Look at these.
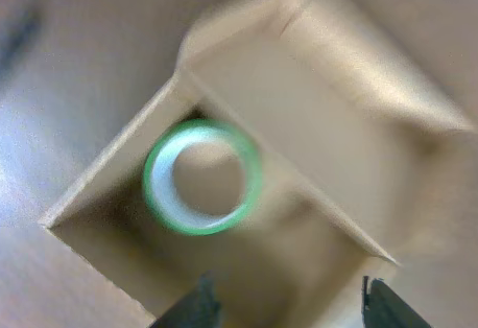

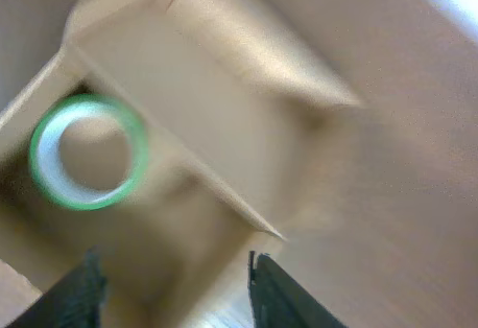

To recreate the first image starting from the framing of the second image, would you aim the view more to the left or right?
left
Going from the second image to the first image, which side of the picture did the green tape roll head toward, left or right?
right
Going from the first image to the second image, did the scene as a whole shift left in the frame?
yes
